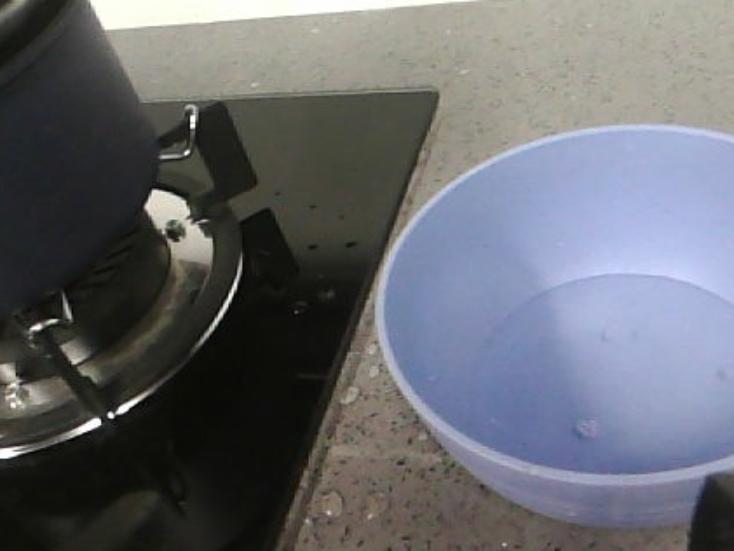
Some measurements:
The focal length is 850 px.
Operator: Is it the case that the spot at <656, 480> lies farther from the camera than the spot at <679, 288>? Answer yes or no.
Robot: No.
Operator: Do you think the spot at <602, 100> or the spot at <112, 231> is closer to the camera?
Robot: spot at <112, 231>
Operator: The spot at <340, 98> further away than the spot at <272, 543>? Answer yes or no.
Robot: Yes.
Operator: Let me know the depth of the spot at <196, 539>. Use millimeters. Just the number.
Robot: 308
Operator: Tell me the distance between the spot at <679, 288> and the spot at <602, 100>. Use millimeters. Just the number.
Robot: 156
